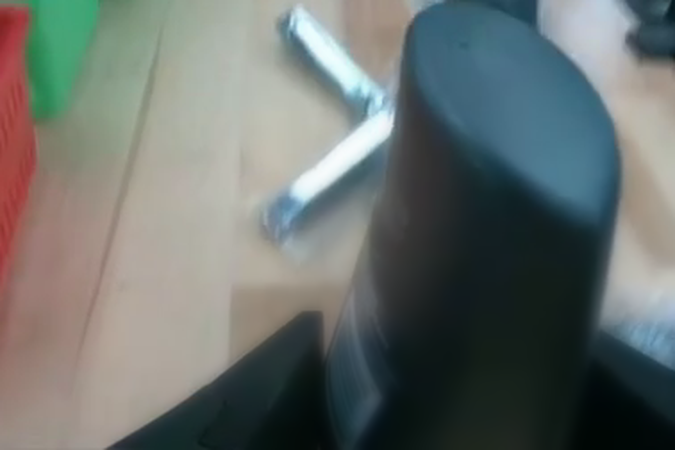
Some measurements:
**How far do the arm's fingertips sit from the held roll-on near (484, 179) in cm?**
5.6 cm.

